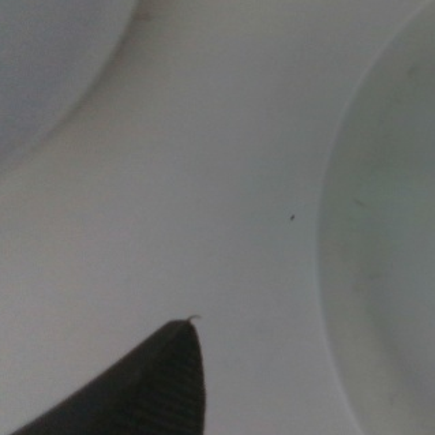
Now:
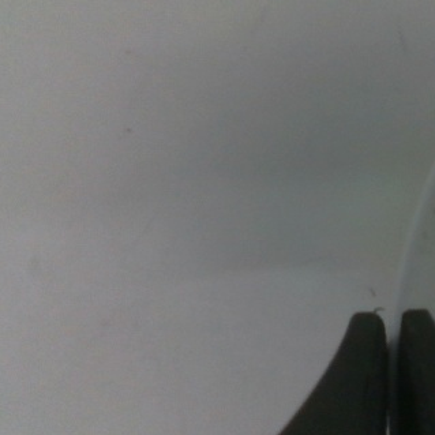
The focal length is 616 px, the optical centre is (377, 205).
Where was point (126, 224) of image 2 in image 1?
out of view
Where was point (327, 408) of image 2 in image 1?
on the gripper
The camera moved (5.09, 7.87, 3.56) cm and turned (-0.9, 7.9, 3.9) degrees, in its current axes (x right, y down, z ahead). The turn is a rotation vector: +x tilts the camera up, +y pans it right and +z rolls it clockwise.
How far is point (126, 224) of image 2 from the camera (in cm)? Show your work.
Same point in image 1: out of view, so can't triangulate
Estimated depth ≈ 14.0 cm
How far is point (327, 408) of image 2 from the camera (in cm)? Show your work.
Same point in image 1: it moves with the camera, so can't triangulate
Estimated depth ≈ 8.2 cm
